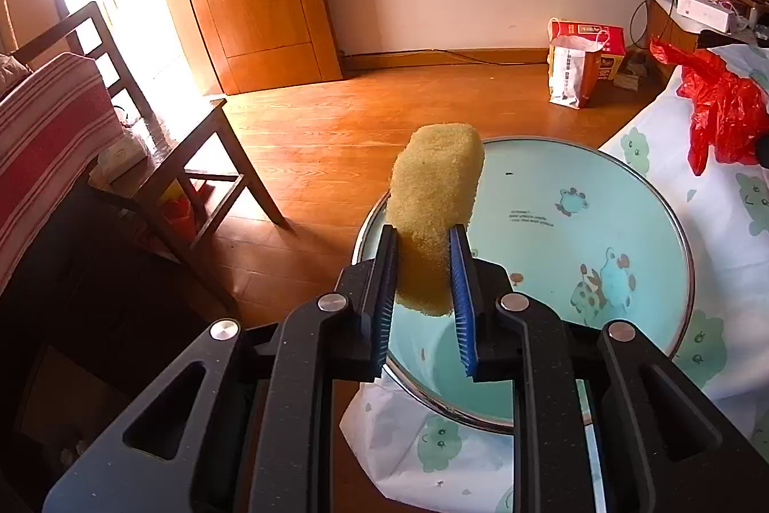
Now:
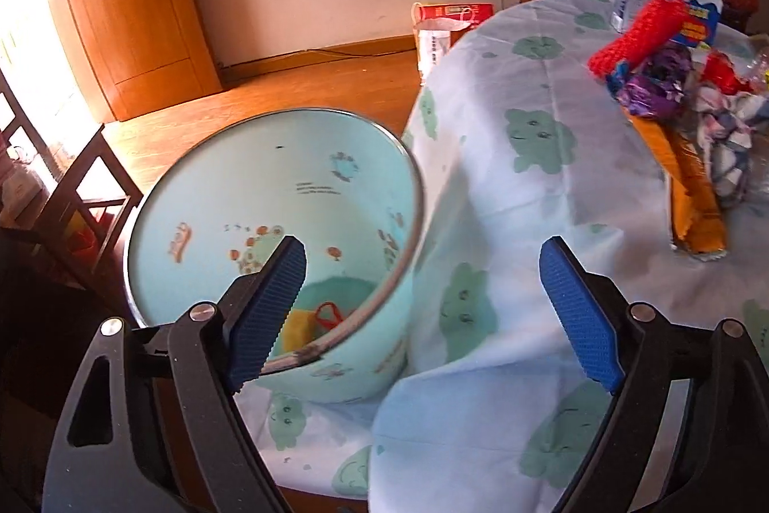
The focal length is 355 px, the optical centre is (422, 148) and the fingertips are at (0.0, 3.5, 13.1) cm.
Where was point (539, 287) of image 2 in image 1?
[765, 333]
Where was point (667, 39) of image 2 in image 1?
out of view
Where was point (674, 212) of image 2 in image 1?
out of view
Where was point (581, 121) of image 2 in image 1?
out of view
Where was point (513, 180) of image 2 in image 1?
[747, 241]
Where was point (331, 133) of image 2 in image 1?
[569, 169]
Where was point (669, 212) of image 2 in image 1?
out of view
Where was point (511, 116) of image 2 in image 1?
[740, 181]
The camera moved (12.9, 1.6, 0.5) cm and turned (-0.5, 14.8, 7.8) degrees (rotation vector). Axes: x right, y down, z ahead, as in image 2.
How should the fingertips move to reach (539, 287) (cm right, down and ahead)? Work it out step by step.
Same point in image 1: (765, 333)
Lens distortion: too large to triangulate
Depth ≈ 16.0 cm
Right of the camera ≈ 5.8 cm
Down from the camera ≈ 6.9 cm
From the fingertips = (right, down, depth) - fingertips = (5.8, 6.9, 16.0) - (0.0, 3.5, 13.1) = (5.8, 3.4, 2.9) cm
Would the fingertips close on that exact spot? no
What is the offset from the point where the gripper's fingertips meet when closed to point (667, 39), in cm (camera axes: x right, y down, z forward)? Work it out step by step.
Same point in image 1: out of view, so can't triangulate
Depth ≈ 21.1 cm
Right of the camera ≈ 18.5 cm
Down from the camera ≈ -8.2 cm
From the fingertips = (right, down, depth) - fingertips = (18.5, -8.2, 21.1) - (0.0, 3.5, 13.1) = (18.5, -11.7, 8.0) cm
Would the fingertips close on that exact spot? no
